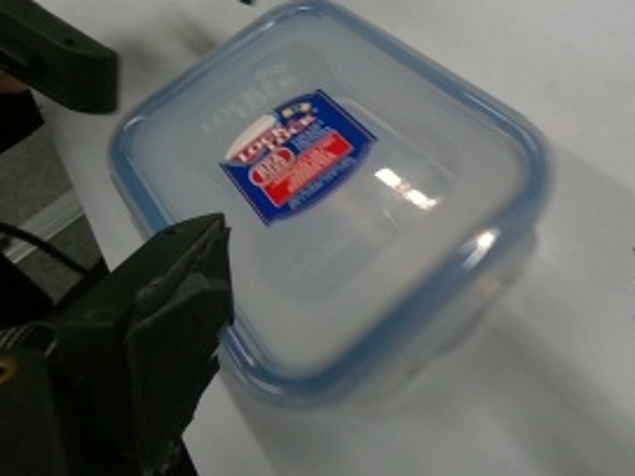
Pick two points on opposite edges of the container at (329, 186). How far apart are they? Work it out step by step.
Actual size ≈ 12.1 cm
Edges: (230, 42), (449, 343)
Apparent size = √((449 - 230)² + (343 - 42)²) = 372 px
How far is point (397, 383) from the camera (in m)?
0.154
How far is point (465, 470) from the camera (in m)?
0.138
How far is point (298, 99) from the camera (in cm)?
15.1
